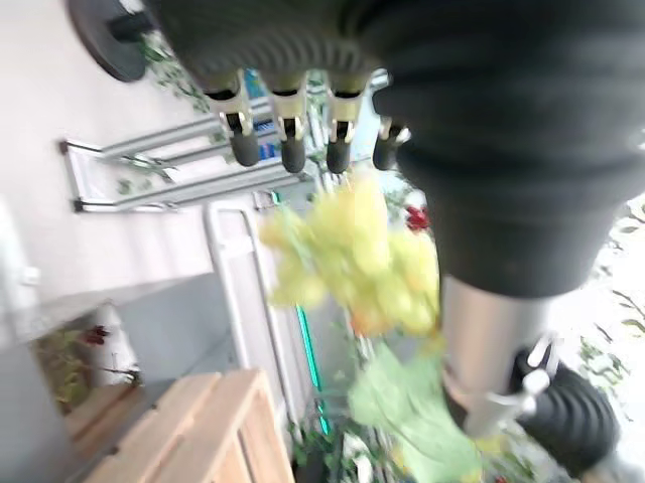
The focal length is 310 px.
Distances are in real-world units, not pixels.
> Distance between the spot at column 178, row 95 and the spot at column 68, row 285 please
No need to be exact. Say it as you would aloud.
One hundred one centimetres.
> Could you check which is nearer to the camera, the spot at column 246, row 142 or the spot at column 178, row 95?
The spot at column 246, row 142.
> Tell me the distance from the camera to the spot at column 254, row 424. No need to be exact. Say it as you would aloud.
Fifty-one centimetres.
